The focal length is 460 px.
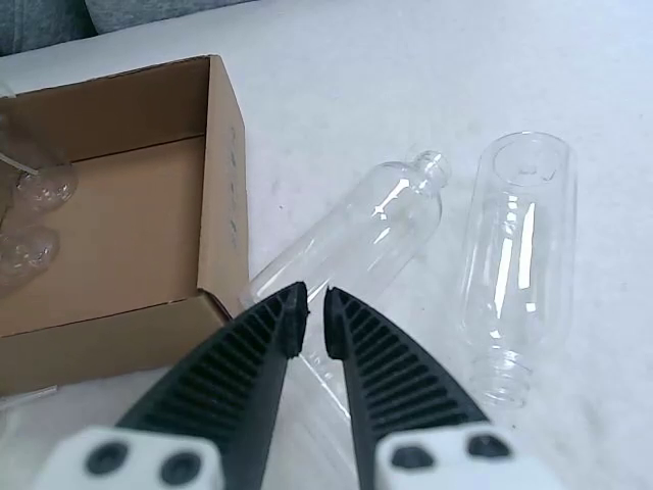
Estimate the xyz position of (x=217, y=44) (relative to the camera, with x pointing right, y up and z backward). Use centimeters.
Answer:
(-10.0, 17.1, -39.4)

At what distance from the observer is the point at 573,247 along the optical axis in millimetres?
225

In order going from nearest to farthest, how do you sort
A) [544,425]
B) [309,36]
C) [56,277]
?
[544,425] < [56,277] < [309,36]

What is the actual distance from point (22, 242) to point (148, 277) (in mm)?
89

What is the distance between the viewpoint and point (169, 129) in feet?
0.968

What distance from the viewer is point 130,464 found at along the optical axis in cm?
7.0

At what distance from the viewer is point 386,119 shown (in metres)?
0.303

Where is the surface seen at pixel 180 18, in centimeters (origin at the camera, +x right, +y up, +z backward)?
(-14.1, 20.5, -41.9)

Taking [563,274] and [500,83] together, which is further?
[500,83]

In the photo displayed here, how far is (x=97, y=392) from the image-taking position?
0.208 metres

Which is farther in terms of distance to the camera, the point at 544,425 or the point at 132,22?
the point at 132,22

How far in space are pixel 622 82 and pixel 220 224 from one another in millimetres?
273

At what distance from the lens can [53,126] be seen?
0.281 metres

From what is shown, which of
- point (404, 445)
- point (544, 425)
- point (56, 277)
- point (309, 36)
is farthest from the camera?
point (309, 36)

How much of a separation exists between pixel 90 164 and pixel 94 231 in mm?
62

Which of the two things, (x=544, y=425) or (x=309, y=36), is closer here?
(x=544, y=425)

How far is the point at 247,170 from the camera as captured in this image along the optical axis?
0.286m

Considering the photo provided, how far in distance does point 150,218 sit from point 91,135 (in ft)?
0.246

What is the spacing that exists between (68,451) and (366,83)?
12.08 inches

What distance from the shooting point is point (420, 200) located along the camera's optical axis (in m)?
0.250

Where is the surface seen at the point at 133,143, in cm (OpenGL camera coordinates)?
(-13.2, 6.6, -30.1)

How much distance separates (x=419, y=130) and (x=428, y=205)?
0.224 feet

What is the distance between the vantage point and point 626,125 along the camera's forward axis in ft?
0.894
